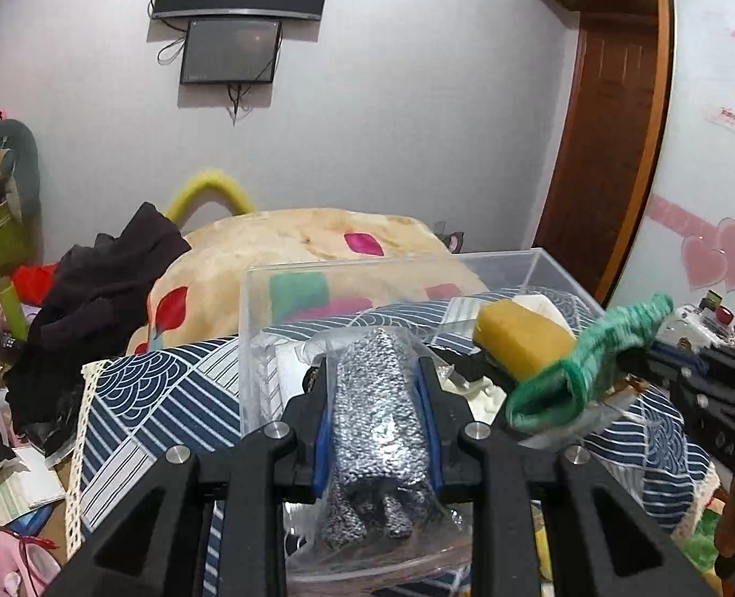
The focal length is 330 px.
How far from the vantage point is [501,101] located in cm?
159.6

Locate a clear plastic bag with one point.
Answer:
[375, 432]

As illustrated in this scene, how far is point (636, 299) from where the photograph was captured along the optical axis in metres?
1.042

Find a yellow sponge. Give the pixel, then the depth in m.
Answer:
(519, 337), 0.181 m

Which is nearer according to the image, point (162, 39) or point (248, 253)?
point (248, 253)

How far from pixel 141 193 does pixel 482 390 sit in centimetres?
154.3

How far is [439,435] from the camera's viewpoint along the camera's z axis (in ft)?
0.266

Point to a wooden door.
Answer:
(610, 151)

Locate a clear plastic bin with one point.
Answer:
(356,273)

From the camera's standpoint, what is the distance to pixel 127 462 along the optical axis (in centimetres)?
15.5

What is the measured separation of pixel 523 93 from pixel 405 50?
0.873 metres

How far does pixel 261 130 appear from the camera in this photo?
125.9 centimetres

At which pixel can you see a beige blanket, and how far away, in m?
(297, 248), 0.654 m

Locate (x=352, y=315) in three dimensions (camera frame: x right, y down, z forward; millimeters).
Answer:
(-11, 13, 256)

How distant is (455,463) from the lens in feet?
0.238

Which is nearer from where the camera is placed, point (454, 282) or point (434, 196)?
point (454, 282)

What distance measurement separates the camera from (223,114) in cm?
115.0

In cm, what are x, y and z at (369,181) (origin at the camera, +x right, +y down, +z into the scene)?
(1.0, -58.8, 160.0)

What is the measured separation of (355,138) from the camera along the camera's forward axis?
4.735 feet

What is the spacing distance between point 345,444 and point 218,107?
1470 millimetres

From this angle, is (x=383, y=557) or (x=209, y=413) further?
(x=209, y=413)

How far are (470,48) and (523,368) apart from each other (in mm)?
1867
